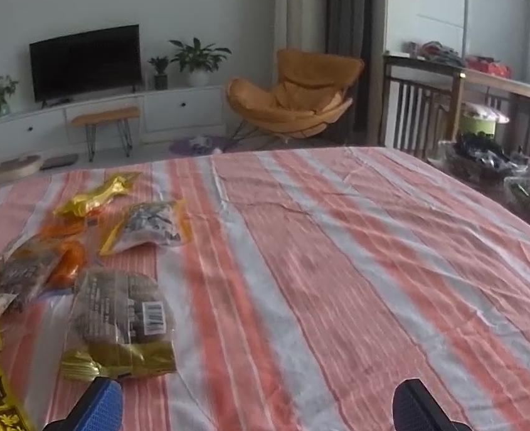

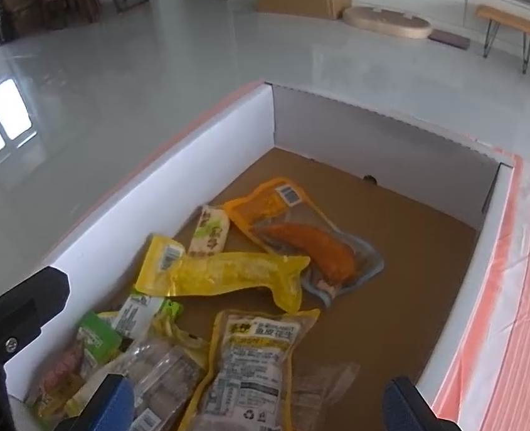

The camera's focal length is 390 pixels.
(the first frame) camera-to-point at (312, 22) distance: 2.63m
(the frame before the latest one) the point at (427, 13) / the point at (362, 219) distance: 2.60m
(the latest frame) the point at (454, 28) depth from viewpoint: 2.24m
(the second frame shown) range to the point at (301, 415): 0.26m
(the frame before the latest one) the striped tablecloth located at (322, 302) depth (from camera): 0.32m
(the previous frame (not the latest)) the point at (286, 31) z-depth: 2.71m
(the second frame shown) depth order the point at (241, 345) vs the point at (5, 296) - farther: the point at (241, 345)
